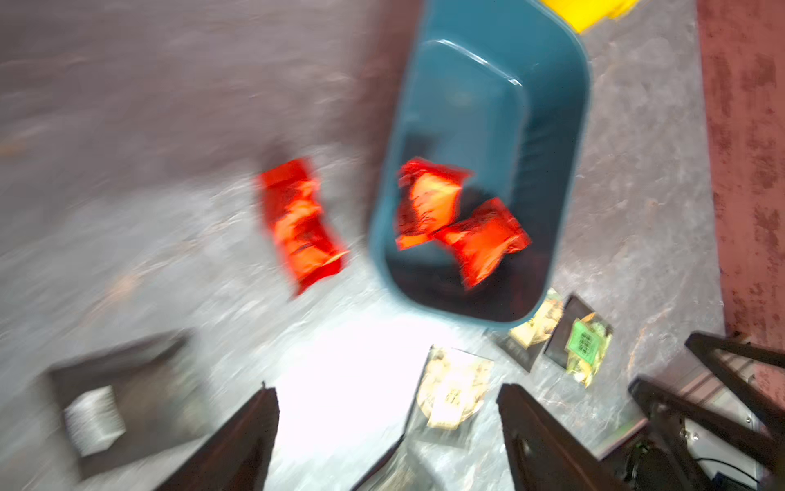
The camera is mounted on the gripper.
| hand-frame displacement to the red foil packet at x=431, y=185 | 3.2 cm right / 3.1 cm up / 14.2 cm forward |
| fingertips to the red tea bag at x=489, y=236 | 17.3 cm |
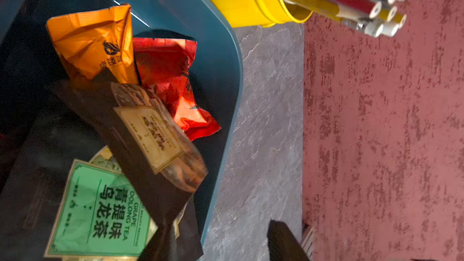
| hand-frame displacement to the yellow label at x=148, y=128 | 4.0 cm left / 1.4 cm up / 4.9 cm forward |
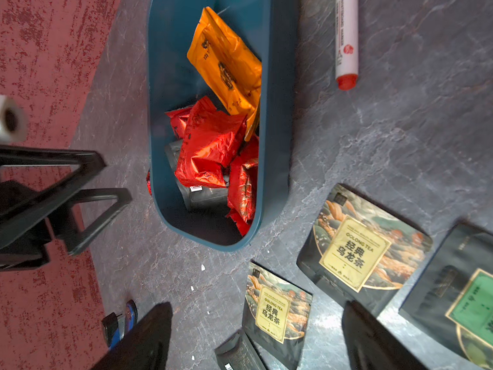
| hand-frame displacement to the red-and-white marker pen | 7.0 cm right / 10.9 cm up / 13.1 cm forward |
